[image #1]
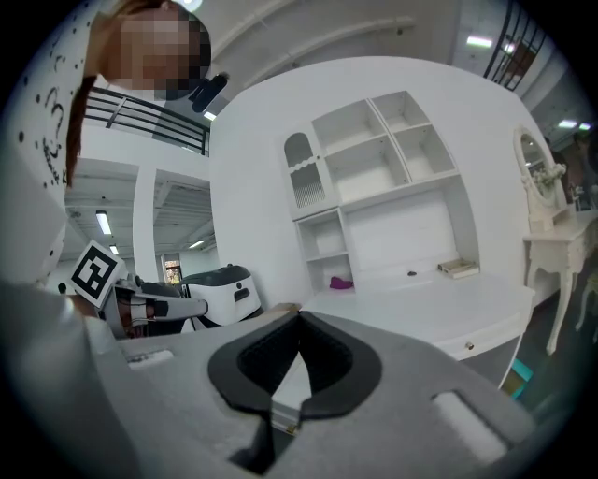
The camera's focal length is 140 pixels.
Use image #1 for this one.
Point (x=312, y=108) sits 1.011 m from the camera.
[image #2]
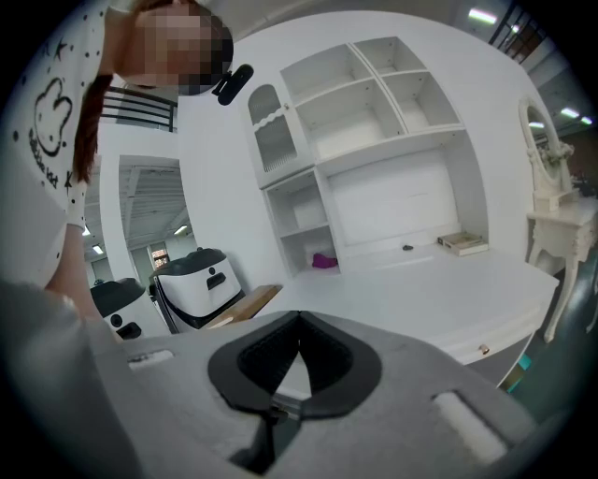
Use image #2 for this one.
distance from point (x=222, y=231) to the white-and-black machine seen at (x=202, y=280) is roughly 0.541 m
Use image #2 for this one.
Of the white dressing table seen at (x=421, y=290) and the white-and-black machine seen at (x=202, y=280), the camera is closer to the white dressing table.
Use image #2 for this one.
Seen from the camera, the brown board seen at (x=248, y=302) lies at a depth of 0.801 m.
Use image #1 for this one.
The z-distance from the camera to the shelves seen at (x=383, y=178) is 0.814 m.
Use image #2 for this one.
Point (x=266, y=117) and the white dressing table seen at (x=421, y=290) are 0.950 m apart.
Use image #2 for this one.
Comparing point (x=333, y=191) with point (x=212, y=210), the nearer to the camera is point (x=333, y=191).
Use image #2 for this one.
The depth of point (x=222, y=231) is 1.192 m.
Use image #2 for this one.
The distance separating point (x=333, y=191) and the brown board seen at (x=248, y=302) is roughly 0.835 m.
